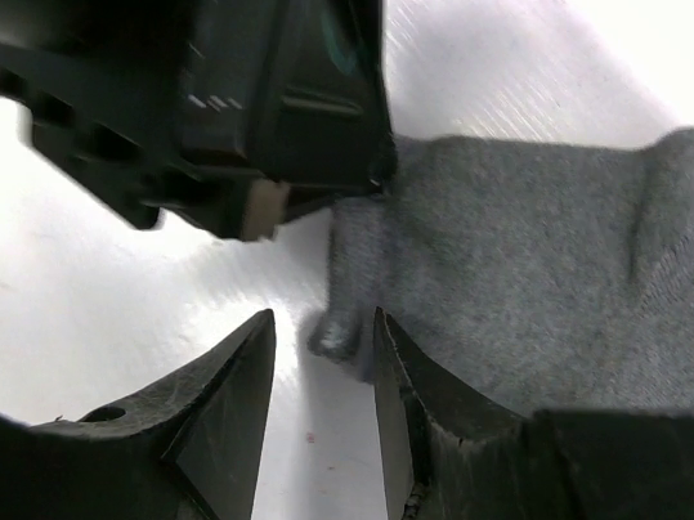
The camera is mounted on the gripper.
Who's closer to the camera, the spot at (x=377, y=103) or the spot at (x=247, y=158)?
It's the spot at (x=247, y=158).
Camera distance of the spot at (x=402, y=104)?
The depth is 174 mm.
How far does the spot at (x=507, y=349) lie from the point of view of this shot?
157 mm, roughly.
Looking at this photo, what's the depth of the spot at (x=393, y=267)?
About 167 mm.
Depth reading at the spot at (x=392, y=237)?
168 mm, roughly.
In the actual world, the spot at (x=585, y=278) is how far from the spot at (x=507, y=349)?
32 mm
